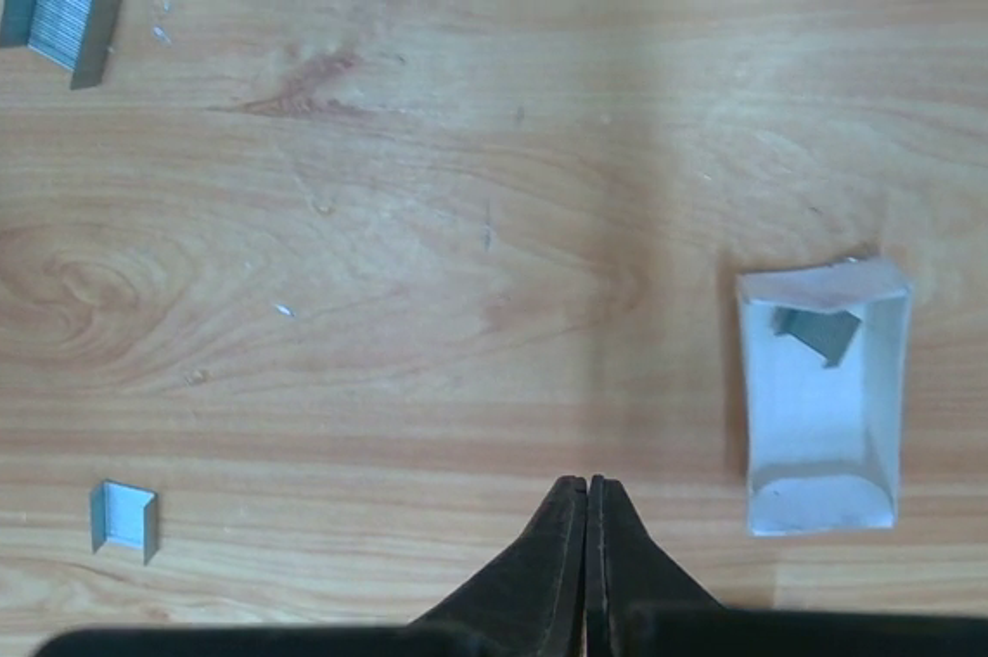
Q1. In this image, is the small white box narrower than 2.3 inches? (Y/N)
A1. Y

